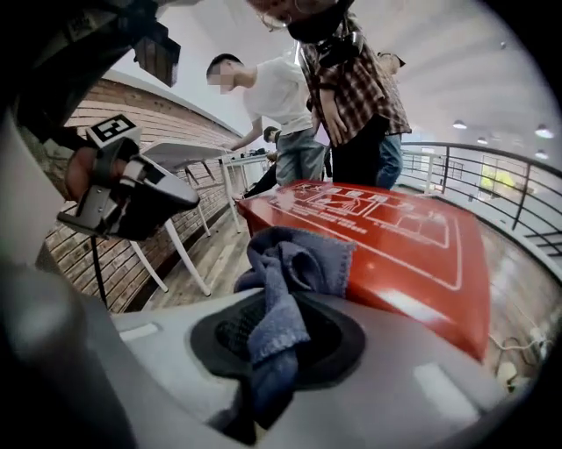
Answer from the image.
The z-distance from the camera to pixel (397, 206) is 12.5 cm.
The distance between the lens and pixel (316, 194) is 20.6 cm.
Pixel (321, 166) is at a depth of 90.0 cm.
